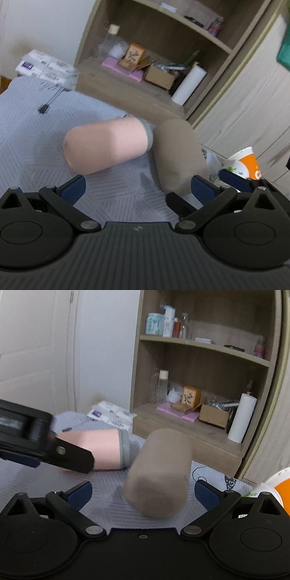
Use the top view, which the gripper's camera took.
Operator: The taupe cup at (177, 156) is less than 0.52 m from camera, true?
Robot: yes
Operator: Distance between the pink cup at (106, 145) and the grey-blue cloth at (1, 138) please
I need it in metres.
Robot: 0.154 m
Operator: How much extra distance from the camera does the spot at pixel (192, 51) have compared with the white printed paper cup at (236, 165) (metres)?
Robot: 0.391 m
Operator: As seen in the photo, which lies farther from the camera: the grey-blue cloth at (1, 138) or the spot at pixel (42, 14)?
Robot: the spot at pixel (42, 14)
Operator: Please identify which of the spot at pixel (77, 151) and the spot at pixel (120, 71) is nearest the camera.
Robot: the spot at pixel (77, 151)
